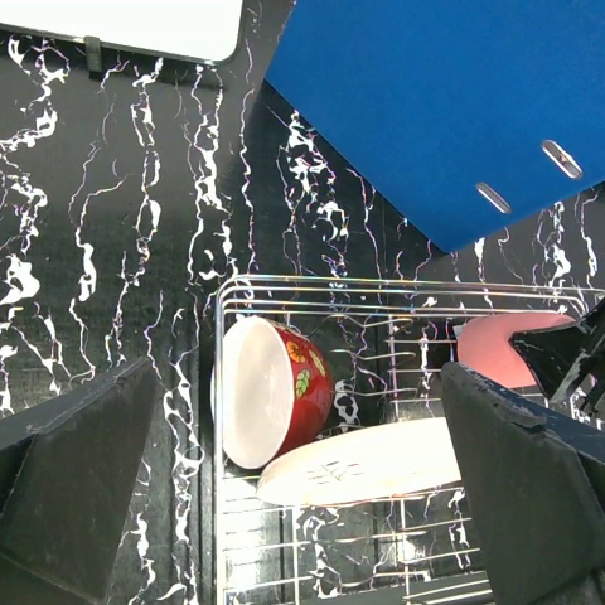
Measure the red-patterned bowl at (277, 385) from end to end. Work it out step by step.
Actual span ≈ 9.3 cm
Edges: (277, 324), (277, 455)
Span in pixels = 455 - 324 = 131 px
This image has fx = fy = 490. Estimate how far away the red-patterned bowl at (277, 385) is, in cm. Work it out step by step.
Distance from the camera = focal length · actual span / span in pixels = 490 · 9.3 / 131 = 34.8 cm
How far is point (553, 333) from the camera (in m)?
0.39
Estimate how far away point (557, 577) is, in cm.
8.3
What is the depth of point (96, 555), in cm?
10.5
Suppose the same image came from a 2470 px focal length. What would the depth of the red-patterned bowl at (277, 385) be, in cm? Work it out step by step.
Distance from the camera = focal length · actual span / span in pixels = 2470 · 9.3 / 131 = 175.4 cm
